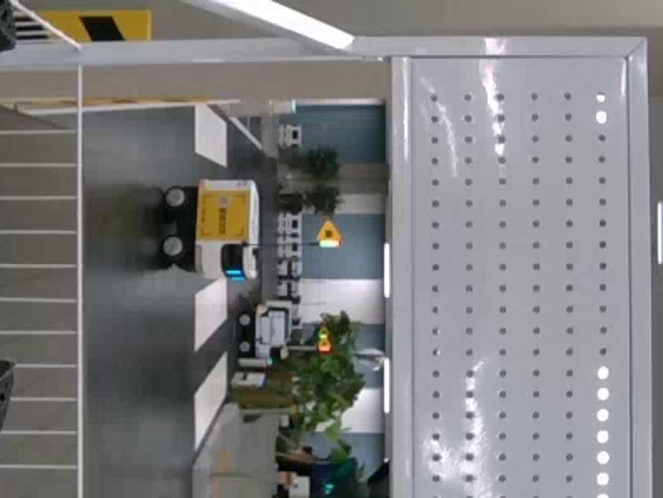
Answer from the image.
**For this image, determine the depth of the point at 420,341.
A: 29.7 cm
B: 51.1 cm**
B

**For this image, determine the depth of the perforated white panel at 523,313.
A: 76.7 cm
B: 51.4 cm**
B

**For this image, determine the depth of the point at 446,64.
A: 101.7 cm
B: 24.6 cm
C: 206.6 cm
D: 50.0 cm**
D

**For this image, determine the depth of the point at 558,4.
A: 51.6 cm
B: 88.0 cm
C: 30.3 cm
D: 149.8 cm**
D

